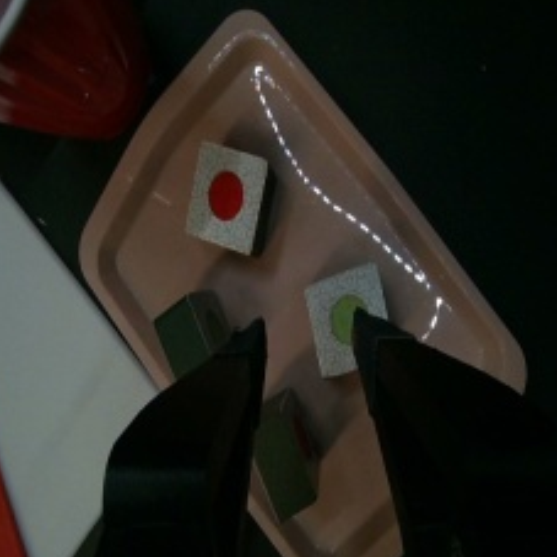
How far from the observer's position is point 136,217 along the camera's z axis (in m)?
0.22

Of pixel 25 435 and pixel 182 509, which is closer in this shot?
pixel 182 509

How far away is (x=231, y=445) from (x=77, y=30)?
4.98 inches

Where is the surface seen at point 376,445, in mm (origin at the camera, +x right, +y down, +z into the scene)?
(53, 67, 202)

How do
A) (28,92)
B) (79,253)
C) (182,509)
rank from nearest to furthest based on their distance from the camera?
(182,509) < (28,92) < (79,253)

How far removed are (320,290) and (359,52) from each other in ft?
0.33

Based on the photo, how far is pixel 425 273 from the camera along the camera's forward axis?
0.650 feet

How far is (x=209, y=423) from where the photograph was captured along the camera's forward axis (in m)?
0.08

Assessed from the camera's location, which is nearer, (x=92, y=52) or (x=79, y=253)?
(x=92, y=52)

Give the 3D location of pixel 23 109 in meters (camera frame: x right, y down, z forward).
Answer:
(-0.102, -0.051, 0.157)

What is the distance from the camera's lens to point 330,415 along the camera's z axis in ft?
0.68

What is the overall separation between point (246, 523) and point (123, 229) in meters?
0.14

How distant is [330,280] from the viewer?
18.9 cm

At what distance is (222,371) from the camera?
0.335 ft

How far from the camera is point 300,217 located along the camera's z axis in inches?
8.22

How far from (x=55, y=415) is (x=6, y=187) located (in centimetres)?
10.5

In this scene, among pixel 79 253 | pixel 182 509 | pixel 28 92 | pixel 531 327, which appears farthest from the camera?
pixel 79 253

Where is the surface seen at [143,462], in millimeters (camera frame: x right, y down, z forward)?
(-25, 26, 72)

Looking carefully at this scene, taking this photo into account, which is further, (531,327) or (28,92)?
(531,327)

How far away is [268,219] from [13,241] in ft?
0.50

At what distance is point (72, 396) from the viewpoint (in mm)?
224

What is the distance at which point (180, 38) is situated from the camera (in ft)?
0.73

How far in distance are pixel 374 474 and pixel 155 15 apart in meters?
0.23
